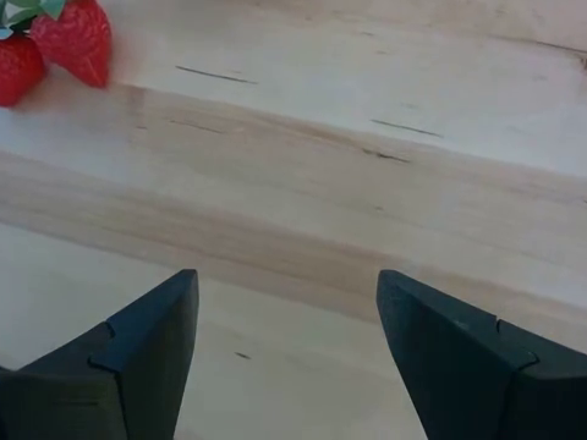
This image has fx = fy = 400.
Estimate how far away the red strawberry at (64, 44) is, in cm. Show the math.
Actual size ≈ 3.0 cm
Opposite edges: (38, 44), (110, 44)
Size in pixels = 110 − 38 = 72 px
Depth = focal length × actual size / size in pixels = 400 × 3.0 / 72 = 16.7 cm
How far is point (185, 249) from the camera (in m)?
0.17
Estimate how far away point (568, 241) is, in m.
0.14
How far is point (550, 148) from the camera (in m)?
0.14
